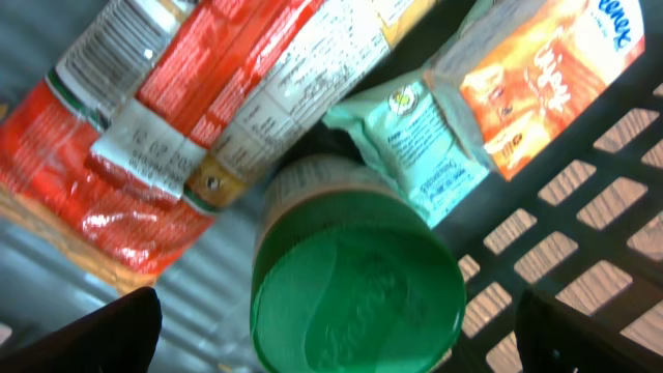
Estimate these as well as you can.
Q1. Tell me how to nudge the arm so it's aiming right at the green lid. Answer in a sentence.
A1. The end effector points straight at the green lid after shifting 0.9 cm right and 0.0 cm up.

Q2. Along the gripper's forward direction, how far do the fingertips have left to the green lid? Answer in a sentence.
A2. The approach depth from the fingertips to the green lid is about 0.6 cm.

